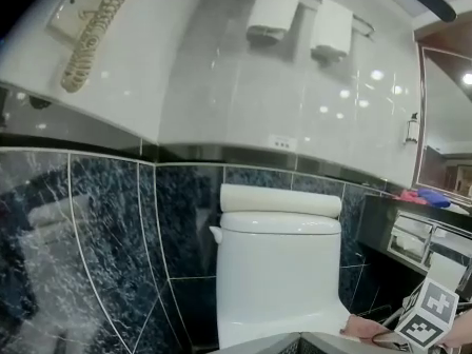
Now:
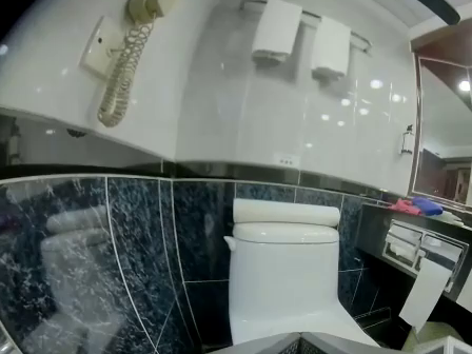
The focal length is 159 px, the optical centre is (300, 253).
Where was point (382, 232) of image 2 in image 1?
[387, 225]
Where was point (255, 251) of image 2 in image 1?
[246, 242]
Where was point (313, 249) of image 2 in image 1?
[312, 241]
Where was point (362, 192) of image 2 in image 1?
[365, 181]
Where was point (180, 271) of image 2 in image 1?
[164, 266]
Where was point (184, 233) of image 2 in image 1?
[168, 224]
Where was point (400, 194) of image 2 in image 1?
[404, 185]
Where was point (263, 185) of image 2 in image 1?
[256, 170]
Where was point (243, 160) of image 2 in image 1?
[234, 142]
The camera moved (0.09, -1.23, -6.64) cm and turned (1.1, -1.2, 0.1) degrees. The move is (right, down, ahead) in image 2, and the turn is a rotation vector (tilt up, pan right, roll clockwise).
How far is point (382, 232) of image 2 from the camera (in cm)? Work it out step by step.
In image 1: (387, 225)
Lens distortion: too large to triangulate
Depth ≈ 64.4 cm
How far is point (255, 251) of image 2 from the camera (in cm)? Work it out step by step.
In image 1: (246, 242)
Lens distortion: small
Without the rotation = (246, 242) rotated by (-1.1, 1.2, -0.1) degrees = (250, 245)
Parallax in y = 245 − 251 = -6 px, too small to triangulate
Depth ≈ 44.8 cm
